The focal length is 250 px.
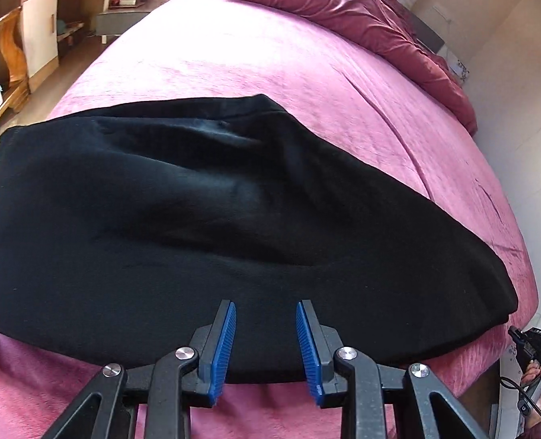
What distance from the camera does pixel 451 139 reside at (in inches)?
25.81

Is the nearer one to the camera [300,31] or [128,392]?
[128,392]

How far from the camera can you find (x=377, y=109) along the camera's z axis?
418 mm

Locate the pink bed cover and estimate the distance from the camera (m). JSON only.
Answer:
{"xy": [310, 71], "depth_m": 0.401}

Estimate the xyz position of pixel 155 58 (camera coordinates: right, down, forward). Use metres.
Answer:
(-0.174, -0.254, 0.291)

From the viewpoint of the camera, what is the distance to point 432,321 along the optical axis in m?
0.204

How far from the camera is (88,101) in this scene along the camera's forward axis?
216mm

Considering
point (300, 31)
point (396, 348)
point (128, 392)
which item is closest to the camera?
point (128, 392)

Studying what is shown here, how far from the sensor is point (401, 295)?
0.661 feet

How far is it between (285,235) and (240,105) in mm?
133

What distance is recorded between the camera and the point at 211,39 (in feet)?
1.199

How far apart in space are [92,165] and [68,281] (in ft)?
0.289

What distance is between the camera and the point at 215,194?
0.592 feet

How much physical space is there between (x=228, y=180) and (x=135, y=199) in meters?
0.072

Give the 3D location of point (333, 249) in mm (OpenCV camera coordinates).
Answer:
(52, 24, 196)

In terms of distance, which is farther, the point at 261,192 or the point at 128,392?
the point at 261,192

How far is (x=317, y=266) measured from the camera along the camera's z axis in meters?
0.184

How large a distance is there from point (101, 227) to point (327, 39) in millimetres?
858
